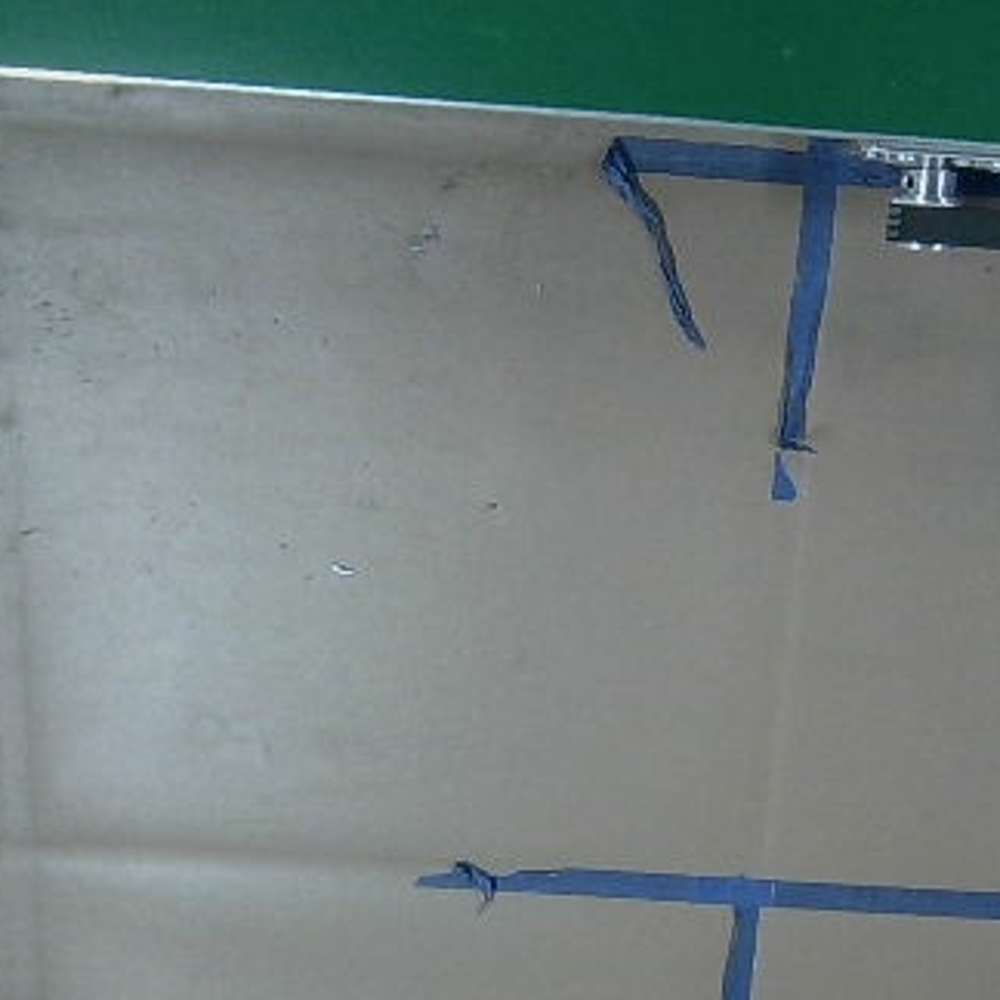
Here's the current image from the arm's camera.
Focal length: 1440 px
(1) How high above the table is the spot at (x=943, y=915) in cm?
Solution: ~0.0 cm.
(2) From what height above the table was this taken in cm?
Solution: ~44.5 cm.
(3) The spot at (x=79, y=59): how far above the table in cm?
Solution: ~7.3 cm.
